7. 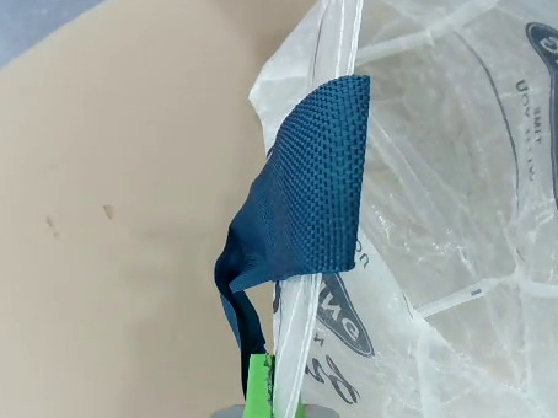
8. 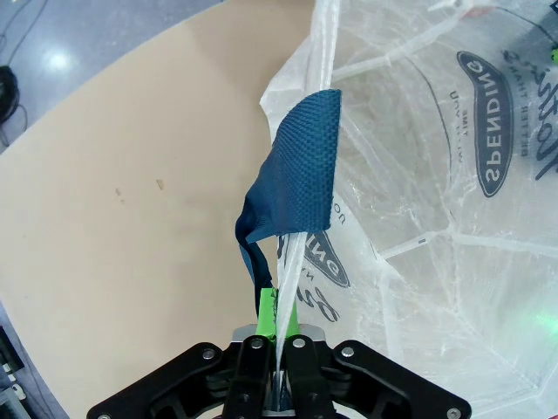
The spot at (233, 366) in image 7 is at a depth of 14.2 inches.
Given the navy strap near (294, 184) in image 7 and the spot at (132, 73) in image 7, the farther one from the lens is the spot at (132, 73) in image 7.
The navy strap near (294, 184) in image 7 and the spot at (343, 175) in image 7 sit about 0.5 inches from each other.
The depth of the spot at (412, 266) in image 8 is 14.9 inches.
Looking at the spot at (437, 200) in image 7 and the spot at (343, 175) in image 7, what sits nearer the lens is the spot at (343, 175) in image 7.
